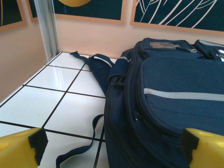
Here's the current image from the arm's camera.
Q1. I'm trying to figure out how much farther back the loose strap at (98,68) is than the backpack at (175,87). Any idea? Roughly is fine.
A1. 7 inches.

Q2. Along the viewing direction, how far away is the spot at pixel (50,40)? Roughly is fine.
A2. 18 inches.

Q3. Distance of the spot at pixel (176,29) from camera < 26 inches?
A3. Yes.

